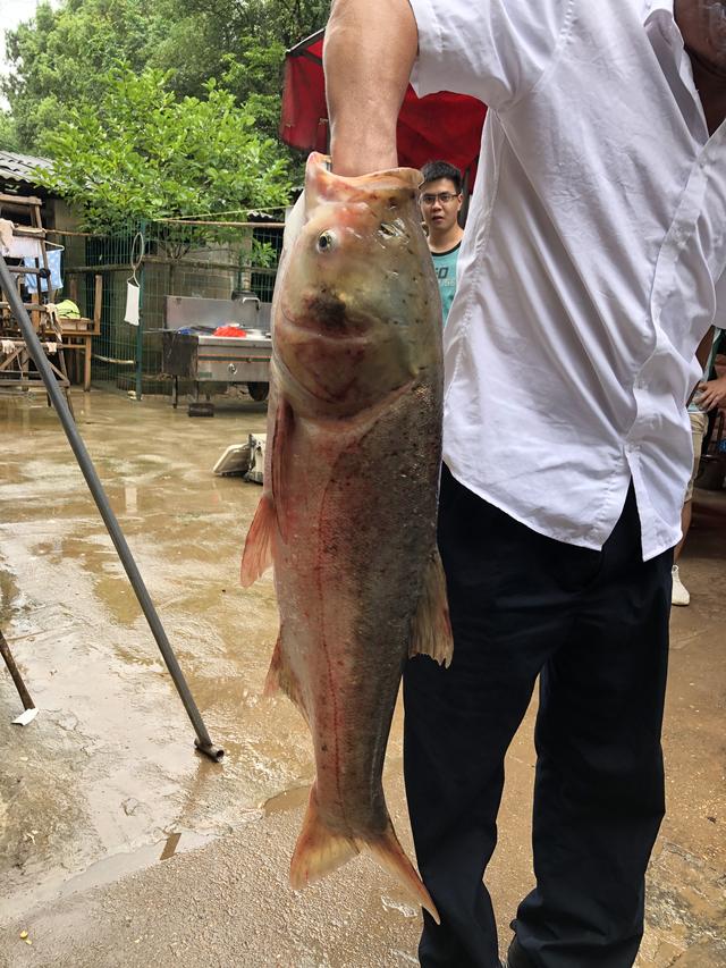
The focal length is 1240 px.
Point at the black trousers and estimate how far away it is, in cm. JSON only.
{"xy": [574, 737], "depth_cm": 215.2}
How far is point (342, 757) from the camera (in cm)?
192.7
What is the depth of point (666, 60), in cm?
196.7
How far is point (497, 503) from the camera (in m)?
1.990
